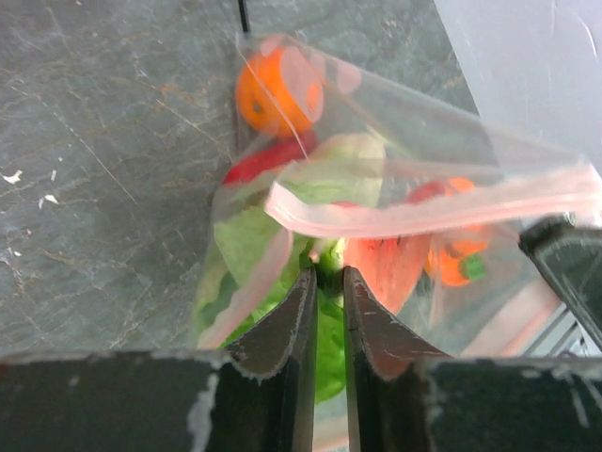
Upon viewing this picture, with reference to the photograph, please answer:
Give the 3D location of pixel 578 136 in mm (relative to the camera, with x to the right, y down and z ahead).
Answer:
(401, -130, 552)

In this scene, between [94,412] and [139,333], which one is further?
[139,333]

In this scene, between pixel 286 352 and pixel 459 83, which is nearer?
pixel 286 352

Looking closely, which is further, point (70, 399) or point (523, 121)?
point (523, 121)

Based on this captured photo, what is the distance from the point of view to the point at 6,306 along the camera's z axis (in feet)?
0.889

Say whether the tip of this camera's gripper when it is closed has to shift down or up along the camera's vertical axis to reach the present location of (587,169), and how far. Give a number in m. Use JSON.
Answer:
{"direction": "up", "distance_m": 0.036}

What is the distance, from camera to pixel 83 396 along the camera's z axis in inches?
1.30

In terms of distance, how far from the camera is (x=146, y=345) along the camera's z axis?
1.004ft

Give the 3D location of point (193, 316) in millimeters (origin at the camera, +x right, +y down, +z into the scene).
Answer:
(-84, 72, 327)

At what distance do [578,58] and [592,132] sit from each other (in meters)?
0.103

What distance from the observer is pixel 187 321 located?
32.5 centimetres

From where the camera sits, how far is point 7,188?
28.6 cm

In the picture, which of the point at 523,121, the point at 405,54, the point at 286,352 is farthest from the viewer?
the point at 523,121

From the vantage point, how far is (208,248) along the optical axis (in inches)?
13.63

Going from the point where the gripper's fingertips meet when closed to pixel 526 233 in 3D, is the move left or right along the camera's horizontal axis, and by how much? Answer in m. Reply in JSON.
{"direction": "right", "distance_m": 0.061}

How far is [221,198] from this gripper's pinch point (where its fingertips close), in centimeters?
22.4

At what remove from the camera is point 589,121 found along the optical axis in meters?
0.536

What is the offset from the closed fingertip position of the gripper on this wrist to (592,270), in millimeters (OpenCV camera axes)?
(79, -5, -31)

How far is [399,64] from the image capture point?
543 mm

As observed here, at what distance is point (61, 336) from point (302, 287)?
232 mm

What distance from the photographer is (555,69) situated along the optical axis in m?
0.553

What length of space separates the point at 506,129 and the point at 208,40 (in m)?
0.481

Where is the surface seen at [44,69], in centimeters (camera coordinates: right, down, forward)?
(-18.8, -11.6, 31.6)

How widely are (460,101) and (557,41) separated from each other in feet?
0.492

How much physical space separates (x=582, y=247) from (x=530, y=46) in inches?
23.18

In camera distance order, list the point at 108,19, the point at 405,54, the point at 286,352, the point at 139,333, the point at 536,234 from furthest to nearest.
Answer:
1. the point at 405,54
2. the point at 108,19
3. the point at 139,333
4. the point at 536,234
5. the point at 286,352

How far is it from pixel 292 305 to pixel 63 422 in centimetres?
7.7
